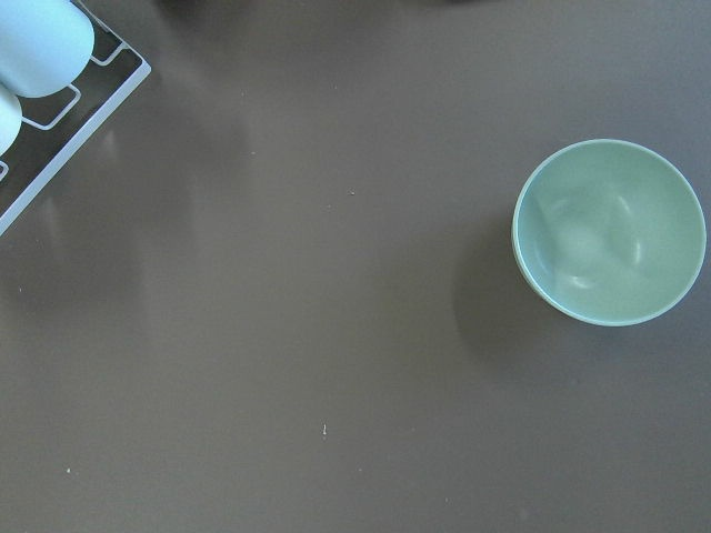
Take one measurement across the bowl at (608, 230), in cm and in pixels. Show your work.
True size: about 13.4 cm
Opposite edges: (568, 314), (650, 150)
Apparent size = sqrt((650 - 568)^2 + (314 - 150)^2) = 183 px
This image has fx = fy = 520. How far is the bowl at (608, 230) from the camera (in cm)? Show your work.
Distance = focal length * true size / apparent size = 520 * 13.4 / 183 = 38.1 cm
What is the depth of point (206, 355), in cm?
42.2
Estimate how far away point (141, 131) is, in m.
0.443
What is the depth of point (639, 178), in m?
0.394
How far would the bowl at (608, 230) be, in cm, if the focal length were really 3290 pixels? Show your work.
Distance = focal length * true size / apparent size = 3290 * 13.4 / 183 = 240.9 cm
